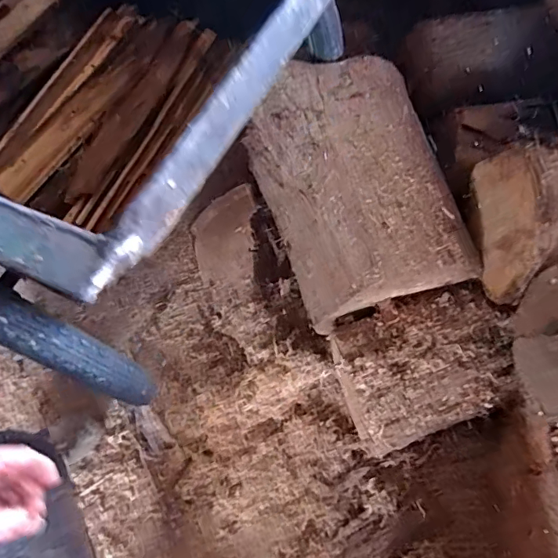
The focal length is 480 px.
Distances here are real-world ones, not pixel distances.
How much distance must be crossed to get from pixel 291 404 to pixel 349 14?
1.250 m

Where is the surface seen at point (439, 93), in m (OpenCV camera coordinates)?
(0.440, -0.509, 1.328)

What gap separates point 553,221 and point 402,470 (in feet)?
1.860

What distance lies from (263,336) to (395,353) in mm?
338

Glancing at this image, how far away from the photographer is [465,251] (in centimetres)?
94.2

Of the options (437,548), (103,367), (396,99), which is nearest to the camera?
(103,367)

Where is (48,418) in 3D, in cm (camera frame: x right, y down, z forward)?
(-54.4, 33.1, 114.5)

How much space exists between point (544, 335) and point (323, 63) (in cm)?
69.5

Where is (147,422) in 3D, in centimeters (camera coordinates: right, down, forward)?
(-30.4, 33.3, 111.9)

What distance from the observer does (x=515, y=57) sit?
120.2cm

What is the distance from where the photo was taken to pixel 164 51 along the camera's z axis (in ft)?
3.142

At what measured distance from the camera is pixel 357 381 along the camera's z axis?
91.4 cm

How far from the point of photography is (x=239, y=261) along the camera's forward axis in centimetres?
123.4

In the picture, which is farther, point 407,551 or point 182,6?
point 182,6

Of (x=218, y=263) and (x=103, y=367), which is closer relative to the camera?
(x=103, y=367)

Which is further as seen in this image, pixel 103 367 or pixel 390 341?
pixel 390 341

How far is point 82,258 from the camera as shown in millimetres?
306

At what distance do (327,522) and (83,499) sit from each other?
0.544 metres

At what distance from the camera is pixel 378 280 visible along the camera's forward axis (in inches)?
34.28

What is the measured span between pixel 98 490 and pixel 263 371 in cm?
45.8

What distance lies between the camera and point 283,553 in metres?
1.036

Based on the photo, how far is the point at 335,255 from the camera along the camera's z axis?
3.088ft

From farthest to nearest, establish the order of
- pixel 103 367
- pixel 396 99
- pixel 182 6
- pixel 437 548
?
1. pixel 182 6
2. pixel 396 99
3. pixel 437 548
4. pixel 103 367
